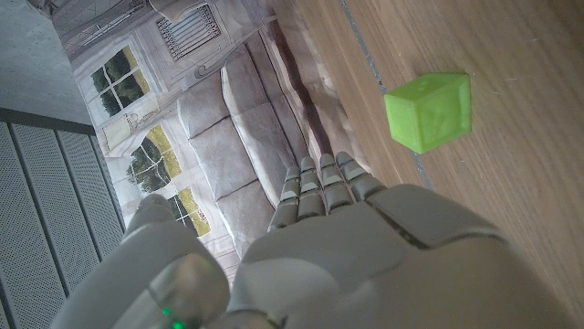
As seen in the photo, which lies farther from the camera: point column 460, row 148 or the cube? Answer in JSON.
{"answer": "point column 460, row 148"}

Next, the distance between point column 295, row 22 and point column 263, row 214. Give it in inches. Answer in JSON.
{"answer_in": 21.5}

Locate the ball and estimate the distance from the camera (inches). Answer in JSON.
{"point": null, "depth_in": null}

